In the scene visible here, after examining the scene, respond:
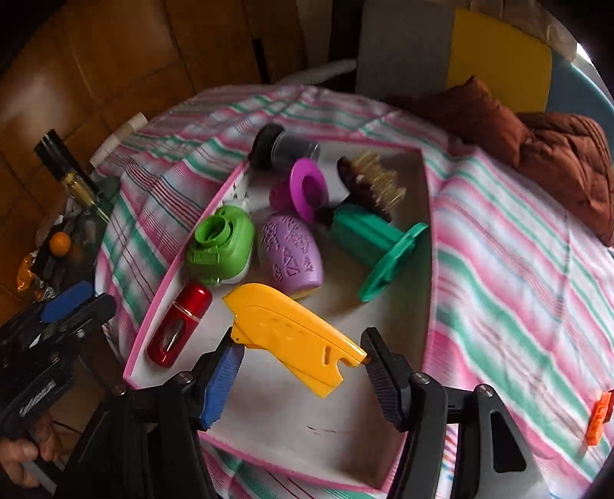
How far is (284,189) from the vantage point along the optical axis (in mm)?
189

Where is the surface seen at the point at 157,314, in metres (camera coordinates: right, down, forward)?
(-0.116, 0.037, 0.163)

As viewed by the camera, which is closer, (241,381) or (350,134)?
(241,381)

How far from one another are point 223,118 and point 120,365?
1.568 ft

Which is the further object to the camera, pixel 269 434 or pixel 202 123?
pixel 202 123

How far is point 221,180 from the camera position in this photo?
0.919 feet

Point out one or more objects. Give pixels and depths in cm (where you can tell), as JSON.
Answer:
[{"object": "purple patterned shell", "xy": [292, 255], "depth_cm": 16.3}, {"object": "brown cushion", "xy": [557, 154]}, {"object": "dark cylinder", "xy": [282, 147], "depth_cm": 22.0}, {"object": "magenta cup", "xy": [303, 190], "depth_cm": 19.2}, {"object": "orange block", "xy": [599, 416]}, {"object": "lime green housing", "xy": [222, 245], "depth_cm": 16.7}]

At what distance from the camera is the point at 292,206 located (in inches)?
7.18

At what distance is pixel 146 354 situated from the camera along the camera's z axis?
5.86 inches

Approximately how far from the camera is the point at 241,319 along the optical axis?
0.10 m

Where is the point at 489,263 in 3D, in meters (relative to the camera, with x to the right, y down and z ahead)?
(0.173, -0.004, 0.168)

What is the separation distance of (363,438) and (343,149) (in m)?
0.28

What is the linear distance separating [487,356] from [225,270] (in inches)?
8.45

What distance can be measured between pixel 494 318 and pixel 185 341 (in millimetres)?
251

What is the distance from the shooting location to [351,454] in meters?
0.11

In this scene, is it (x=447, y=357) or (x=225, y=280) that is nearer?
(x=447, y=357)

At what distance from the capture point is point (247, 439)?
12.7 cm

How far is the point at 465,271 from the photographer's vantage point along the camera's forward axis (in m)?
0.16
